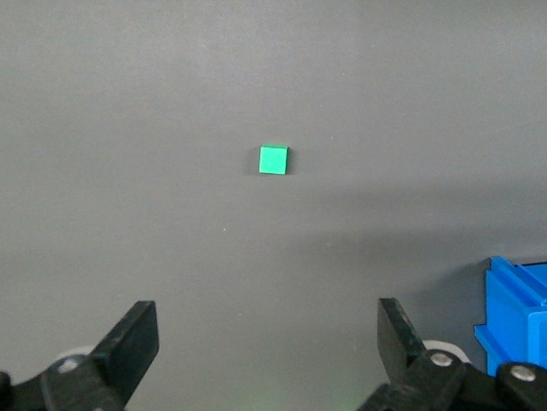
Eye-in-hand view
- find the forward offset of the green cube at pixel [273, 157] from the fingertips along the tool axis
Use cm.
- 38.2 cm forward.
